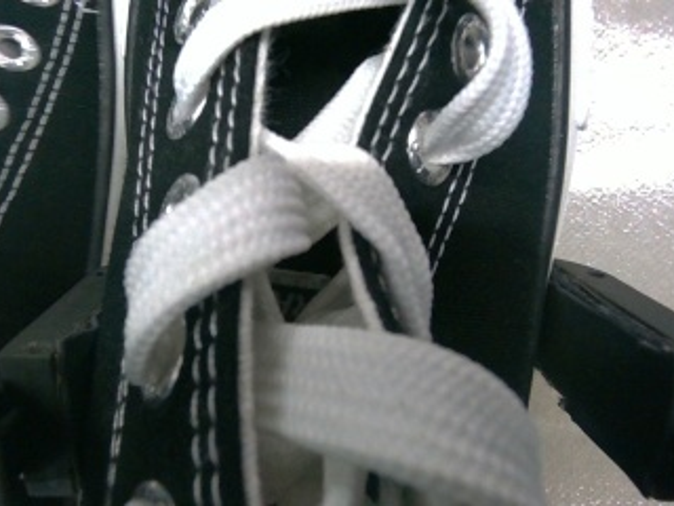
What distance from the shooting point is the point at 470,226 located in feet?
0.252

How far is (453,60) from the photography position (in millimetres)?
68

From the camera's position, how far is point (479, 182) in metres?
0.076

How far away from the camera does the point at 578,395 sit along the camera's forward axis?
8.3 centimetres

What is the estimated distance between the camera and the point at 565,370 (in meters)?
0.085

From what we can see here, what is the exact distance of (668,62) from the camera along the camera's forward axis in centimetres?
28.0

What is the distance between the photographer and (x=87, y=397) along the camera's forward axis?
0.065m

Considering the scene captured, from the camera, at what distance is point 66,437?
63 millimetres

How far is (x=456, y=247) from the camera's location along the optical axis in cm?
7.7

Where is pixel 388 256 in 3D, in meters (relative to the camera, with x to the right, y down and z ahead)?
(0.006, 0.000, 0.059)
